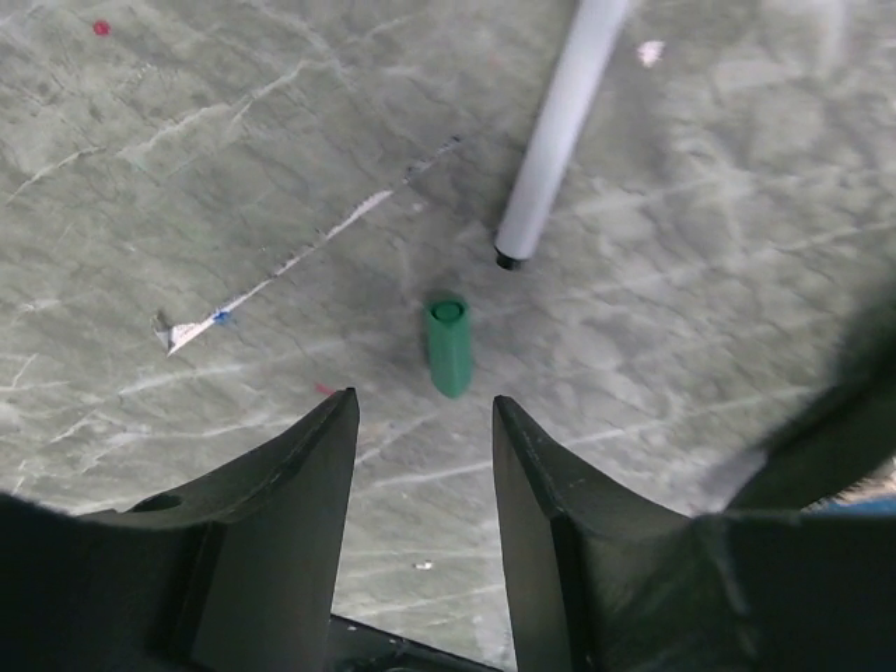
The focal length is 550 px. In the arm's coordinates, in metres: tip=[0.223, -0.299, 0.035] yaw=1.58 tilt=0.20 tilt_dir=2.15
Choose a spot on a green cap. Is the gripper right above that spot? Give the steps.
Green cap: at (450, 346)
Spot straight below the gripper: (413, 339)
Error right in the picture ≈ 0.010 m
Error up in the picture ≈ 0.003 m
Picture right, in the arm's axes = (cos(yaw), sin(yaw)) = (cos(1.58), sin(1.58)) = (-0.009, 1.000)
Picture up, in the arm's axes = (-sin(yaw), cos(yaw)) = (-1.000, -0.009)
Move = error right · picture right + error up · picture up = 0.010 · (-0.009, 1.000) + 0.003 · (-1.000, -0.009) = (-0.003, 0.010) m
New position = tip + move = (0.223, -0.299) + (-0.003, 0.010) = (0.220, -0.289) m
Length of the move = √((-0.003)² + 0.010²) = 0.010 m
Lined up (within 0.02 m)? 0.010 < 0.02, so yes
